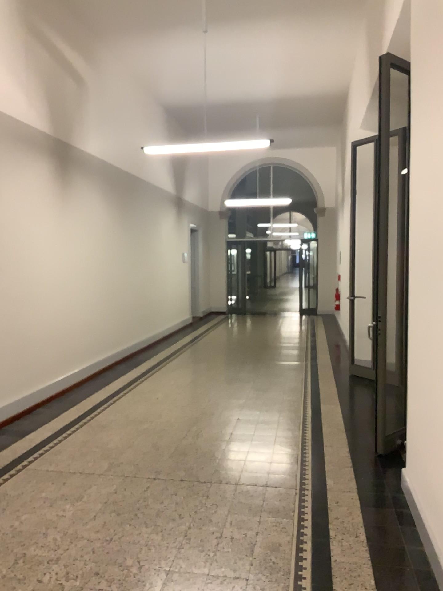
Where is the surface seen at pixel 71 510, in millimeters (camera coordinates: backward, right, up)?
(-3043, -921, -1366)

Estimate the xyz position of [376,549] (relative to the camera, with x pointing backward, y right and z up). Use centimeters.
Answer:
(-262, 83, -138)

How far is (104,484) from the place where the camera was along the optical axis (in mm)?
3379

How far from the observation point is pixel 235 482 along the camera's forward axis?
3414mm

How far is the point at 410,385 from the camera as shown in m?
3.07

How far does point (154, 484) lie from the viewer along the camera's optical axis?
3.38 meters

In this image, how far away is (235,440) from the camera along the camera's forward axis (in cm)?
419

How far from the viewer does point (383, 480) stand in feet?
11.2

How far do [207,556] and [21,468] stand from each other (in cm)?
177

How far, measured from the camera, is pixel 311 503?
310 cm

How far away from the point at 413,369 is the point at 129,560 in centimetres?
197

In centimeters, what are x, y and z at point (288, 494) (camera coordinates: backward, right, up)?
(-324, 45, -135)

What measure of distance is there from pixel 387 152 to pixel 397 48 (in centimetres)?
84

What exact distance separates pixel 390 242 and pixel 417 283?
79cm

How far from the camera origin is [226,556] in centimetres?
258

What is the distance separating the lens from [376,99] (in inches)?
152
